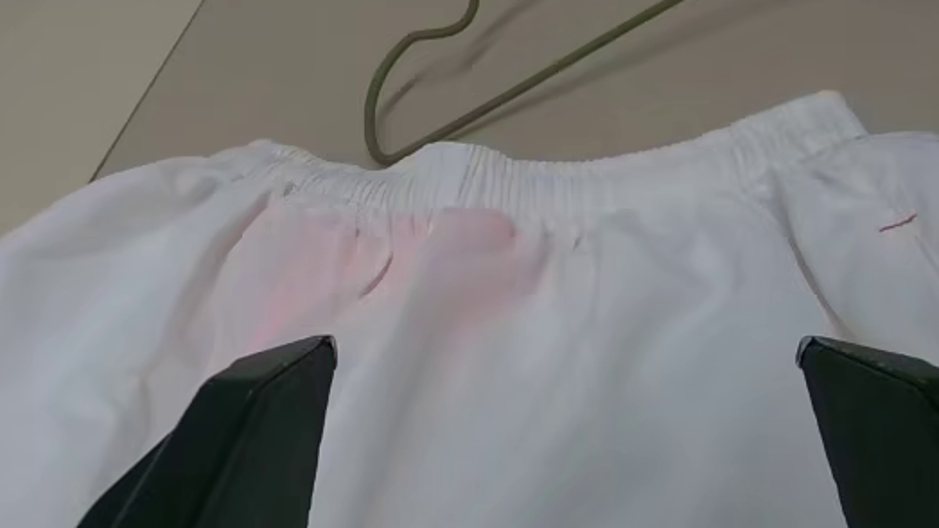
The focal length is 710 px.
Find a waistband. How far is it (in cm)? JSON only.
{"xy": [726, 160], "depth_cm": 23.2}
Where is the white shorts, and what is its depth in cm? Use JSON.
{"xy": [575, 516], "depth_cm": 17.1}
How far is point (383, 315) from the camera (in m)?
0.218
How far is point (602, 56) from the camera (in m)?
0.287
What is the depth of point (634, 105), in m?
0.266
